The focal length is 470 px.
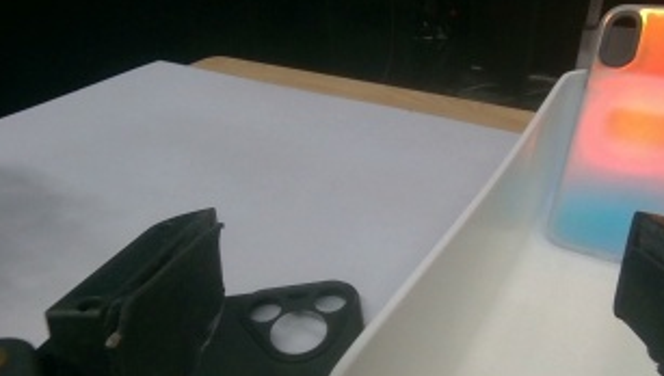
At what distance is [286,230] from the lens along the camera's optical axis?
330 millimetres

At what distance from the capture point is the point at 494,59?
6.298 ft

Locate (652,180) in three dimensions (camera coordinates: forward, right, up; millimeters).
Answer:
(258, 186, 5)

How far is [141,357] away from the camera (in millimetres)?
70

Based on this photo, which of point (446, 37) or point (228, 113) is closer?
point (228, 113)

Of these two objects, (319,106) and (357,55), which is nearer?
(319,106)

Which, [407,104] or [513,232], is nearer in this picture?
[513,232]

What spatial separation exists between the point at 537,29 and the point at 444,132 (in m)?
1.44

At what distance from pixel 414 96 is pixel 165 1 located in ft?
3.57

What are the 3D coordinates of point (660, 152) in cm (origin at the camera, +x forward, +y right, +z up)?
(25.5, 18.9, 2.1)

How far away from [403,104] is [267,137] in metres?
0.17

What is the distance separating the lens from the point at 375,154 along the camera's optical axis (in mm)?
409

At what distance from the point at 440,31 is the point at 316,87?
1502 mm

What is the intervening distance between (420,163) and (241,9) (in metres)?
1.35

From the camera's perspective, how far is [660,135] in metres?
0.25

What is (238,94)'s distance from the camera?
0.55 m

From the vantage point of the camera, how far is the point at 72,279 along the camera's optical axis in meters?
0.31

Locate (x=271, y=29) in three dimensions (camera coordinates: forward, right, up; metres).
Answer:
(1.593, -0.194, 0.523)

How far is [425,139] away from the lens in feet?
1.39

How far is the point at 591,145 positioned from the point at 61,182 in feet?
1.35

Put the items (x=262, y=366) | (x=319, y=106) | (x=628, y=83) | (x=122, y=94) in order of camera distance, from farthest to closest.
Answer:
(x=122, y=94)
(x=319, y=106)
(x=628, y=83)
(x=262, y=366)

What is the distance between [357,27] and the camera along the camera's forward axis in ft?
5.11

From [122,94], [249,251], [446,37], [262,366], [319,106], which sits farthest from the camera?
[446,37]
